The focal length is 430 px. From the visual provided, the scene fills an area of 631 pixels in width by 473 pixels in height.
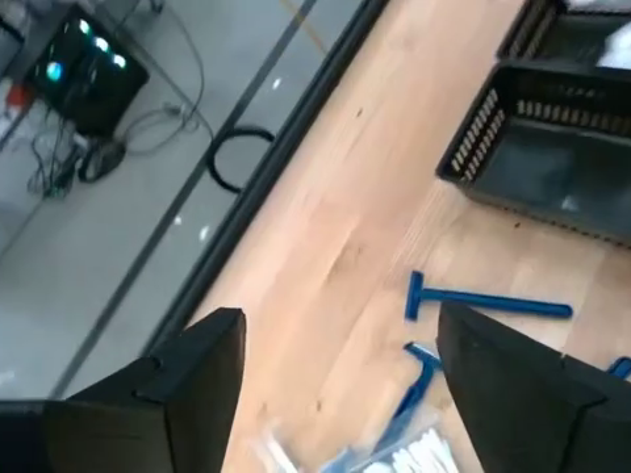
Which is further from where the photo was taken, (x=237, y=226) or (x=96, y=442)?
(x=237, y=226)

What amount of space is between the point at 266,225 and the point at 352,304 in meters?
0.130

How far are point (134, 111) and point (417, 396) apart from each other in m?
2.301

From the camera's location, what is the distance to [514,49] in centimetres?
35.4

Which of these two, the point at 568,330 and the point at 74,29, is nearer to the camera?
the point at 568,330

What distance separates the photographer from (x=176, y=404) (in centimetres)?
6.2

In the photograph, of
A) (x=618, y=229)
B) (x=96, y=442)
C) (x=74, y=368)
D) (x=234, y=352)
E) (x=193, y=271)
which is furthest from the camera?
(x=74, y=368)

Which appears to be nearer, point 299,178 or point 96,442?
point 96,442

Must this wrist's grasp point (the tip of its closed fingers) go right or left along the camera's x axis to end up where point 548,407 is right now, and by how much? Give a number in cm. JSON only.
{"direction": "right", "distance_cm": 3.0}

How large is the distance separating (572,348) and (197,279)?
32.2 centimetres

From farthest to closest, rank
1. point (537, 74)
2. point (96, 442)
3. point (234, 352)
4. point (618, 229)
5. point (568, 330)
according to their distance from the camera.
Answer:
point (537, 74), point (568, 330), point (618, 229), point (234, 352), point (96, 442)

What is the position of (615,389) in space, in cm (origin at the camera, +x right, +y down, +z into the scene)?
(4.5, 2.3, 6.4)

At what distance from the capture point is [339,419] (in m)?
0.330

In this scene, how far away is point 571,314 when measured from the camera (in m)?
0.295

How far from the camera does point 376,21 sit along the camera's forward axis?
49.4 cm

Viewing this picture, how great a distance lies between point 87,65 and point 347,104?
2104 mm

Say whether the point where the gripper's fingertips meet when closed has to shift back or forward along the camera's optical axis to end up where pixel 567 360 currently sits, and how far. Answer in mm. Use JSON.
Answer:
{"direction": "back", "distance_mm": 36}

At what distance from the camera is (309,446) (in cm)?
33.1

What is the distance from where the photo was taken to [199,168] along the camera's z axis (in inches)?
71.22

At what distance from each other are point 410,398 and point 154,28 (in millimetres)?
2760

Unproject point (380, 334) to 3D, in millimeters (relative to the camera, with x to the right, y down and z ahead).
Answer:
(52, 79, 345)

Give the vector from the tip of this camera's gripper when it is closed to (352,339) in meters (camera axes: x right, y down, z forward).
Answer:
(0.024, 0.065, 0.243)

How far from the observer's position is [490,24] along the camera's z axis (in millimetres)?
426

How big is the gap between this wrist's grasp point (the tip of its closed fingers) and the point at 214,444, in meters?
0.044

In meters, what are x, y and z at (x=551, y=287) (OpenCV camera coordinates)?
(0.169, 0.036, 0.309)

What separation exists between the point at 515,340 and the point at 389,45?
1.489 ft

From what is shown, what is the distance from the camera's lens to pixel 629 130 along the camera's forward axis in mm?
319
